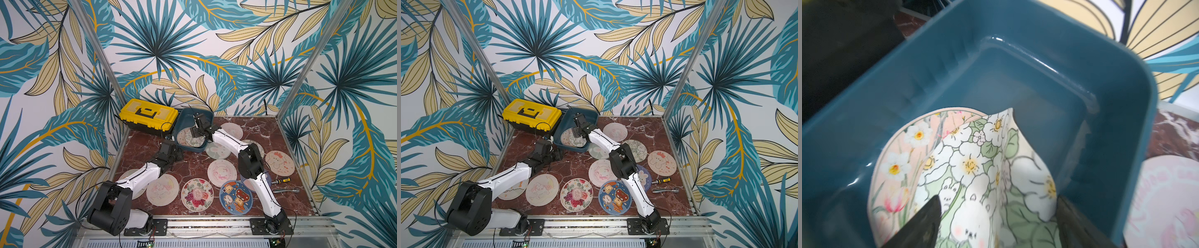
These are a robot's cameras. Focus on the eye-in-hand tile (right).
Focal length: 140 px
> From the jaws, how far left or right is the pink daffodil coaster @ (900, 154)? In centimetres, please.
It's 12.1 centimetres to the left.
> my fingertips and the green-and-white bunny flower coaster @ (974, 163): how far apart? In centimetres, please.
My estimate: 7.7 centimetres.
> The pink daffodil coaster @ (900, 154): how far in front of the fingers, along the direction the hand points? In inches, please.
Roughly 3.0 inches.
